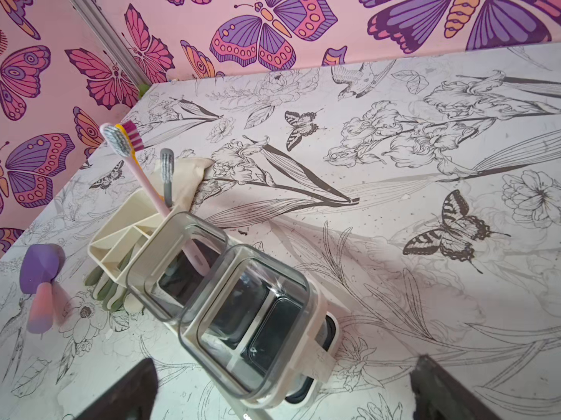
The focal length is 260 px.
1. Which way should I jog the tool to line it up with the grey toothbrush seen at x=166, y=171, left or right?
left
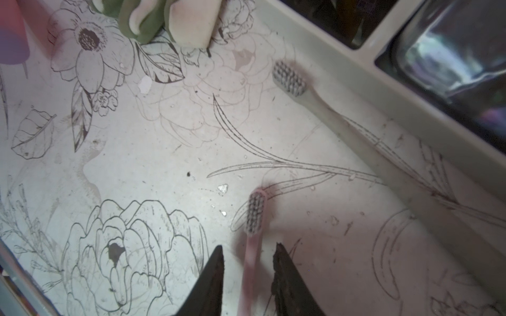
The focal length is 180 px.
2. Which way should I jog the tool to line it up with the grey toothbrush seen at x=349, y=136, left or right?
right
